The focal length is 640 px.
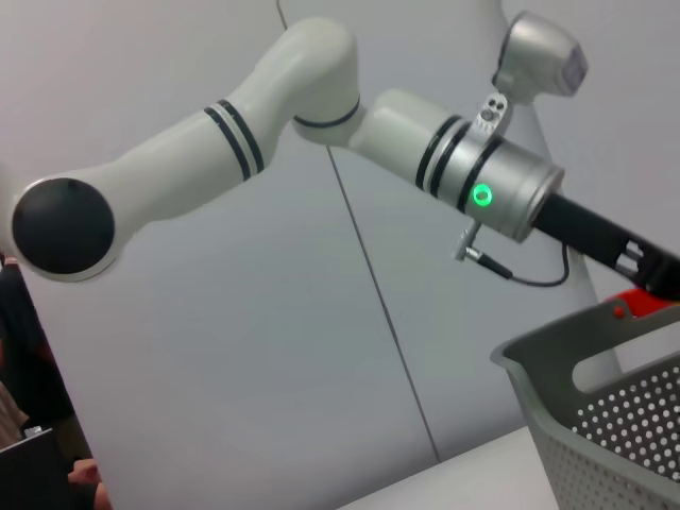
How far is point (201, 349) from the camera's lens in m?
0.798

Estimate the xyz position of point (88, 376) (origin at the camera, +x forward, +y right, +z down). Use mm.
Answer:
(785, -311, 143)

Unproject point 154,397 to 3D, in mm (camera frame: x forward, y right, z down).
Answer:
(792, -234, 171)

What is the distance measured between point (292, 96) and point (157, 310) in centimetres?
44.3

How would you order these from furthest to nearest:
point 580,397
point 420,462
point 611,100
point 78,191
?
1. point 420,462
2. point 611,100
3. point 580,397
4. point 78,191

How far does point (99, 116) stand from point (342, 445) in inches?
19.74

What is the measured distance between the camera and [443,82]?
0.808 metres

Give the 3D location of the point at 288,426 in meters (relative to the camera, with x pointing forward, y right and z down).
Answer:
(0.814, -0.073, 0.213)

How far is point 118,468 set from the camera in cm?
78.8

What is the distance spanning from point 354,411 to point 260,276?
0.692ft

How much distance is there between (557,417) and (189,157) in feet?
1.118

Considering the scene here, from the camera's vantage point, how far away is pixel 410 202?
2.696 ft

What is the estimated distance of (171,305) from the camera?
0.792m

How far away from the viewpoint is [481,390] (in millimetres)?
849

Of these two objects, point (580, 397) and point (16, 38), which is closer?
point (580, 397)

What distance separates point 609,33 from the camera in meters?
0.687

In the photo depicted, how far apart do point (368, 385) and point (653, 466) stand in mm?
376

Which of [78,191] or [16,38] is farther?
[16,38]

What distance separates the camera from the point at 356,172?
0.808m

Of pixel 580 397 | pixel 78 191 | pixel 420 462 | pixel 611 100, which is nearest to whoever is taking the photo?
pixel 78 191

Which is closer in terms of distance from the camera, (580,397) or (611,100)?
(580,397)

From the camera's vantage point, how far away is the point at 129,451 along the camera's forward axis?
790 mm

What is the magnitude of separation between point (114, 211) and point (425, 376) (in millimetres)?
537
